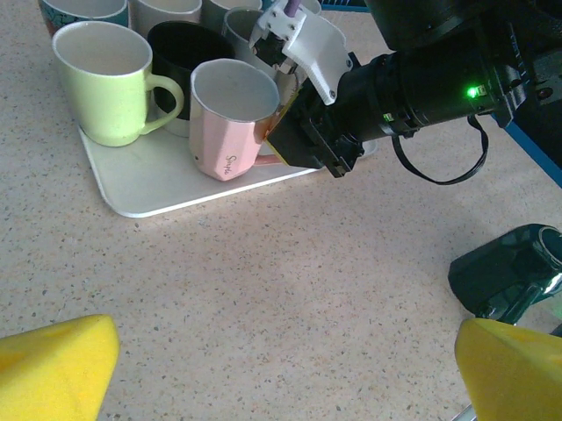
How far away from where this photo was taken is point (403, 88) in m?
0.224

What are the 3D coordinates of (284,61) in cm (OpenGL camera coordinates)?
(0.2, 10.7, -24.6)

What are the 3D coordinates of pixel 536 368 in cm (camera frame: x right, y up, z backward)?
(4.9, -3.1, -6.5)

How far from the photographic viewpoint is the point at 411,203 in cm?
47.7

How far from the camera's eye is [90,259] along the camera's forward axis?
1.012 ft

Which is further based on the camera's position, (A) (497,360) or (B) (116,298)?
(B) (116,298)

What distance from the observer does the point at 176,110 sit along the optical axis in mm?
351

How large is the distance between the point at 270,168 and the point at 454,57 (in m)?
0.260

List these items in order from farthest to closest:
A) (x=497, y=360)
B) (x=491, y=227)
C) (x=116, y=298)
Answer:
(x=491, y=227)
(x=116, y=298)
(x=497, y=360)

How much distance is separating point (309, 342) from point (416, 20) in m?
0.275

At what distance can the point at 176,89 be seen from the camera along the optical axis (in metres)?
0.331

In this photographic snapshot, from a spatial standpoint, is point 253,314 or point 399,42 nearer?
point 399,42

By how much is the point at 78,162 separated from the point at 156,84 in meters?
0.122

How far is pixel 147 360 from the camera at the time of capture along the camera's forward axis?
0.914ft

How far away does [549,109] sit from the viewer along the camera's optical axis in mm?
671

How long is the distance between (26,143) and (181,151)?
0.156 m

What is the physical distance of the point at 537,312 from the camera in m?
0.436
